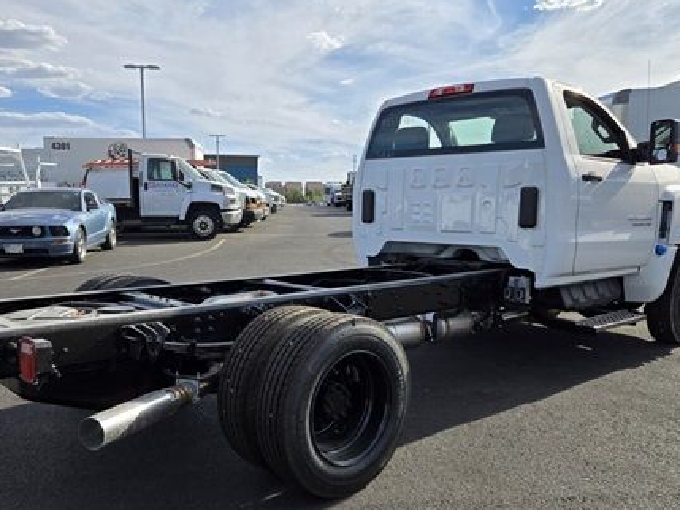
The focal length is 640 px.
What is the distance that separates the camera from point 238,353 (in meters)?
3.10

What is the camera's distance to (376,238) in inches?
240

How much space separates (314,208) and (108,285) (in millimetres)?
46320

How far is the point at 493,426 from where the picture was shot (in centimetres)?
433

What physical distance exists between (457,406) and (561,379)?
1.24m

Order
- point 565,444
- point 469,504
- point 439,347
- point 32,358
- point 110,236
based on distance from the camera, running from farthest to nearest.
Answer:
point 110,236
point 439,347
point 565,444
point 469,504
point 32,358

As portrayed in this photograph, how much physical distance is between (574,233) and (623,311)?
147 centimetres

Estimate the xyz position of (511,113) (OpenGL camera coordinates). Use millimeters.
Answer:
(1337, 1108, -5257)

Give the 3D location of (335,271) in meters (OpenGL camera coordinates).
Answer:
(-0.04, -0.14, -5.43)

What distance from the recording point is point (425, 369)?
566cm

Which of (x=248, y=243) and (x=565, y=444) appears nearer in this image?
(x=565, y=444)

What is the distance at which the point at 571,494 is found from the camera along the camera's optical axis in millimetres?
3383

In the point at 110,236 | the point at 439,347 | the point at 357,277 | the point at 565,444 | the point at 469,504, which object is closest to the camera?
the point at 469,504

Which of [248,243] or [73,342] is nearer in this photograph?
[73,342]

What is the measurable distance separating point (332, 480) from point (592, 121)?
13.0 feet

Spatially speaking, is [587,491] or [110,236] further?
[110,236]

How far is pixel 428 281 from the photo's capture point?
4630mm

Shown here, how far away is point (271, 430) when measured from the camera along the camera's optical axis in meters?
2.92

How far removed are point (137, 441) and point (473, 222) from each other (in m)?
3.11

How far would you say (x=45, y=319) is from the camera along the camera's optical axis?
11.0ft

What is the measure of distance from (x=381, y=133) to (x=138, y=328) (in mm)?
3584

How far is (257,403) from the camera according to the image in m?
2.96

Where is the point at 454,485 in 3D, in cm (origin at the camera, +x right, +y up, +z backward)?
(61, -124, -344)
